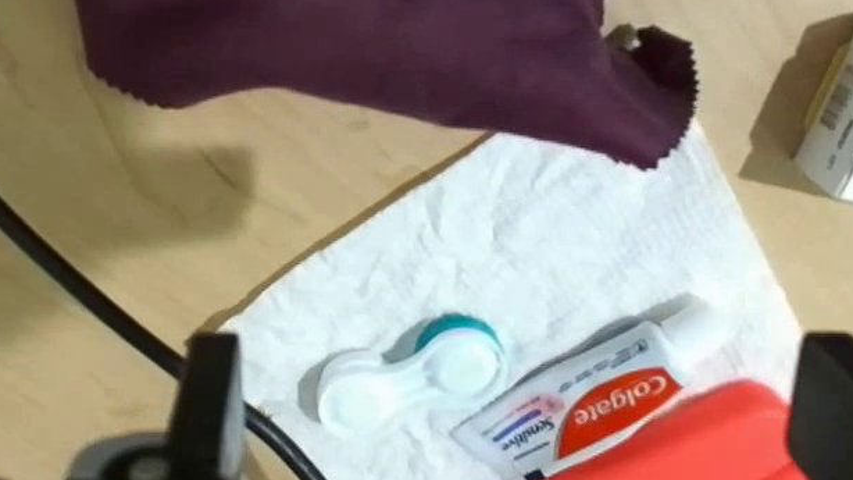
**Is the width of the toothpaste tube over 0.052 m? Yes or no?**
No

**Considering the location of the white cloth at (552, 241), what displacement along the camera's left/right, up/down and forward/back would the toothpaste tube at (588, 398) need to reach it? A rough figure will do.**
Left: 0.02 m / up: 0.05 m / back: 0.02 m

